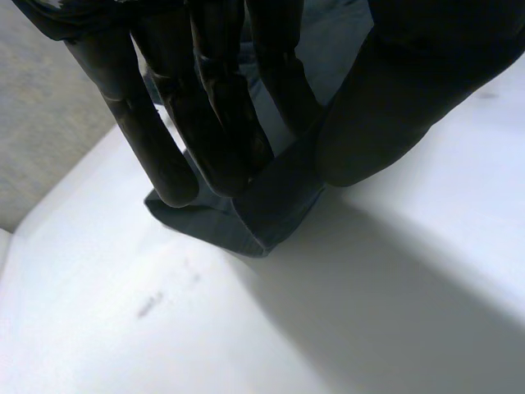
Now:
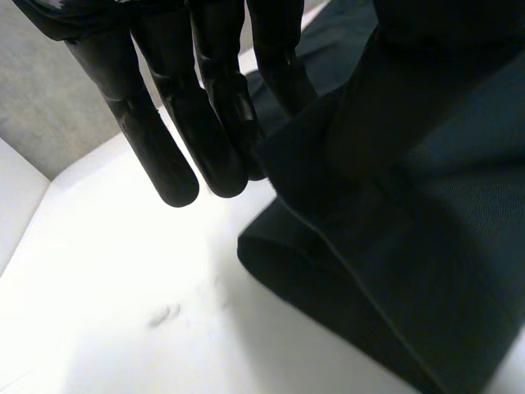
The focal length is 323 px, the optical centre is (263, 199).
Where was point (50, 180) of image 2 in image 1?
[12, 232]
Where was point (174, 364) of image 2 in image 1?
[166, 335]
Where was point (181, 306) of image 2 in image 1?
[162, 292]
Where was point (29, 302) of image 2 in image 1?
[22, 341]
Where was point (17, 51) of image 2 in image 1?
out of view
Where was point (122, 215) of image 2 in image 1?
[93, 240]
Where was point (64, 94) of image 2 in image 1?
[6, 146]
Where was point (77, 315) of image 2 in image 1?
[72, 333]
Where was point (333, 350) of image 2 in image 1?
[285, 279]
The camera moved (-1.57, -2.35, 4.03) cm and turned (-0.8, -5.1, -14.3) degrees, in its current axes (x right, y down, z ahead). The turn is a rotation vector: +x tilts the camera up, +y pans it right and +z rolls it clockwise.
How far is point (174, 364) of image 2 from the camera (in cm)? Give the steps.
Match in image 1: (166, 335)
Lens distortion: small
Corrected for the turn = (166, 335) rotated by (0.8, 5.1, 14.3) degrees = (168, 303)
Parallax in y = 303 - 364 = -61 px
Pixels from centre = 303 - 199 = 104 px
Depth = (focal length × move down - pixels from centre × move ahead) / parallax = (323 × (-2.35) - 104 × 4.03) / (-61) = (-759.05 - 419.12) / (-61) = -1178.17 / (-61) = 19.3 cm
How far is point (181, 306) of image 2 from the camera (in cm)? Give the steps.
Match in image 1: (162, 292)
Lens distortion: small
Corrected for the turn = (162, 292) rotated by (0.8, 5.1, 14.3) degrees = (174, 261)
Parallax in y = 261 - 306 = -45 px
Pixels from centre = 261 - 199 = 62 px
Depth = (focal length × move down - pixels from centre × move ahead) / parallax = (323 × (-2.35) - 62 × 4.03) / (-45) = (-759.05 - 249.86) / (-45) = -1008.91 / (-45) = 22.4 cm
